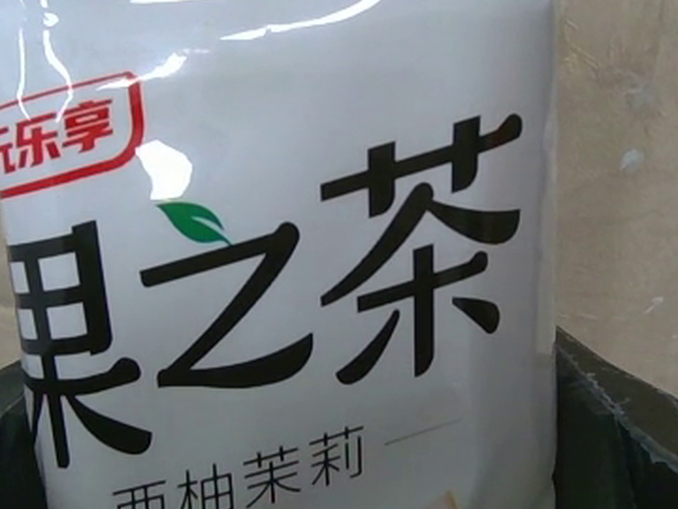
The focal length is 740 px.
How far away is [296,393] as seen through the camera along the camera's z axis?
0.080m

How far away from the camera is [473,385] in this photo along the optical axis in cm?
8.3

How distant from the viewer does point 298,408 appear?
8.1cm

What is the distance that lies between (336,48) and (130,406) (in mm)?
43

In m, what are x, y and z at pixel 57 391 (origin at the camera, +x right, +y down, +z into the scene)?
(-0.030, 0.015, 0.081)

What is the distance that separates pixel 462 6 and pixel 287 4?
0.017 m

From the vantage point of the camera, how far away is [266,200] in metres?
0.074

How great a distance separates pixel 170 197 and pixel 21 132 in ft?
0.052

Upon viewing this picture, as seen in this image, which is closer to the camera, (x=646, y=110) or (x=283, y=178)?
(x=283, y=178)

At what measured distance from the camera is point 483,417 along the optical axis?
0.084 metres

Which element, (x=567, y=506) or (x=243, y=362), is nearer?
(x=243, y=362)

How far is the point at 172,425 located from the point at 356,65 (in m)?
0.043

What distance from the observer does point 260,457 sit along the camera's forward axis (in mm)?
82

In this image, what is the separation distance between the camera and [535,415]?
0.091 m

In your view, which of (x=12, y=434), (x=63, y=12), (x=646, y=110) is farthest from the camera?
(x=646, y=110)

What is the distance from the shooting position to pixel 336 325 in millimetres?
78

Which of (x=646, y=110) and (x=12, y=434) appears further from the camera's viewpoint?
(x=646, y=110)

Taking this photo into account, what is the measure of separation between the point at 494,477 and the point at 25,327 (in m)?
0.055

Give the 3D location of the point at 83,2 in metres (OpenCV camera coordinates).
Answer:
(-0.024, -0.024, 0.068)

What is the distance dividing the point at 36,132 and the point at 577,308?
242 mm

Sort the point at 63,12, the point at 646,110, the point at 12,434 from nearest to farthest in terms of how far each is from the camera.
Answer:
the point at 63,12 → the point at 12,434 → the point at 646,110

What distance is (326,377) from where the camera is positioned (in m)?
0.080

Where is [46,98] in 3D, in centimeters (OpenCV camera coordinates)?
(-2.8, -1.5, 7.1)
